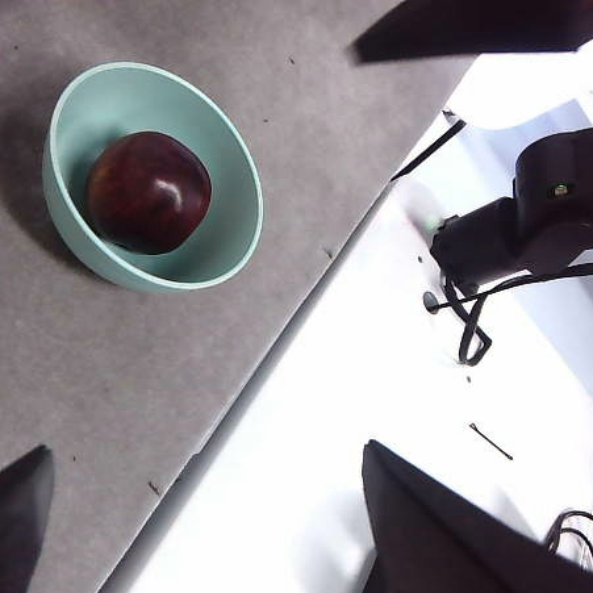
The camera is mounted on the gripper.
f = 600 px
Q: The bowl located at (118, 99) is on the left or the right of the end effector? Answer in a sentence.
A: To reach the bowl, the hand has to go left.
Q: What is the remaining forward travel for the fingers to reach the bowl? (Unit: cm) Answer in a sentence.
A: The approach depth from the fingertips to the bowl is about 23.2 cm.
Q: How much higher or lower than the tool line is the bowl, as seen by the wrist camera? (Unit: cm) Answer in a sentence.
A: Relative to where the jaws point in the wrist view, the bowl is 6.8 cm up.
